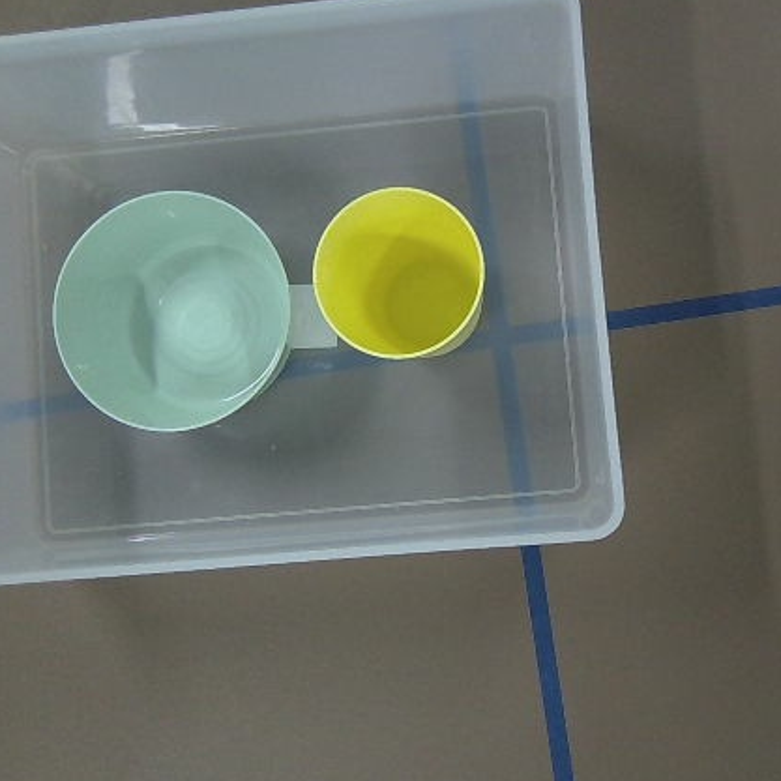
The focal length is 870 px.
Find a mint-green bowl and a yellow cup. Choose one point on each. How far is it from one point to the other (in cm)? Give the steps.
Mint-green bowl: pixel (171, 302), depth ≈ 47.6 cm
Yellow cup: pixel (399, 261), depth ≈ 46.0 cm
Gap in the image plane ≈ 12.9 cm
Depth gap = 47.6 - 46.0 = 1.6 cm
Distance = sqrt(gap in the image plane^2 + depth gap^2) = sqrt(12.9^2 + 1.6^2) = 13.0 cm
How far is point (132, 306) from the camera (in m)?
0.47
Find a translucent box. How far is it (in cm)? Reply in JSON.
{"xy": [283, 111], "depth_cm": 46.7}
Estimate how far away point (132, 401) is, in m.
0.45
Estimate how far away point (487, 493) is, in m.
0.46
